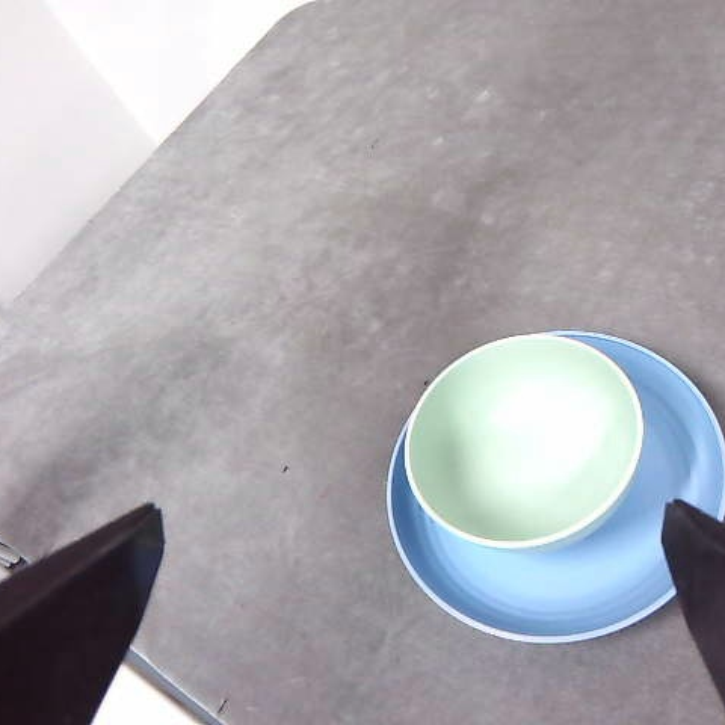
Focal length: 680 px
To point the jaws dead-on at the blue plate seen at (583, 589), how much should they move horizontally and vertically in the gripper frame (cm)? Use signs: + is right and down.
(9.4, 18.2)

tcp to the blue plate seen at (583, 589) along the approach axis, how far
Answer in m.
0.200

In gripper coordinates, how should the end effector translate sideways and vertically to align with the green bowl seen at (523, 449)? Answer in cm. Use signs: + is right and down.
(7.1, 14.0)

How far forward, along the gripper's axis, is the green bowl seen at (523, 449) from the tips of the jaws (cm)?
28.3

